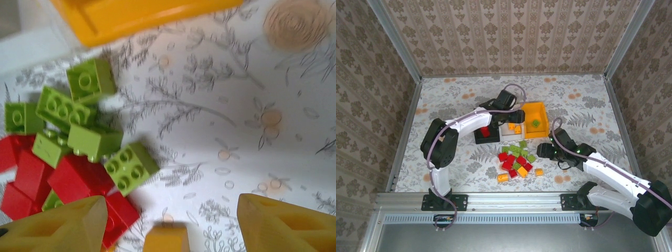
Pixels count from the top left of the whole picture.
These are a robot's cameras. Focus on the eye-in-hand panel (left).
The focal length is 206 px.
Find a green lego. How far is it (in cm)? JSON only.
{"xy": [131, 168], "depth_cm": 16.1}
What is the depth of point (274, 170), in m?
0.14
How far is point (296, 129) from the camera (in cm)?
13.8
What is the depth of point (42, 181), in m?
0.18
